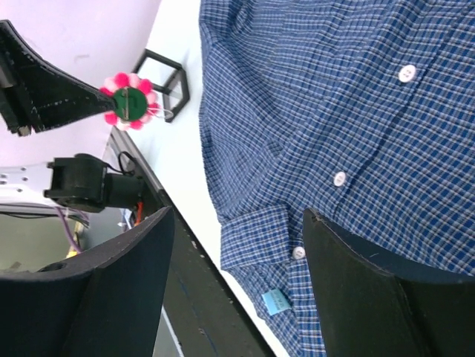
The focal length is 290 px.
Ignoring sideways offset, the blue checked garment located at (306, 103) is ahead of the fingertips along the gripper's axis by 16.1cm.
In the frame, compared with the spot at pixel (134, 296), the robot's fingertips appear higher.
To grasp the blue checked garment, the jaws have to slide right.
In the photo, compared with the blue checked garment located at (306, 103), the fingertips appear lower.
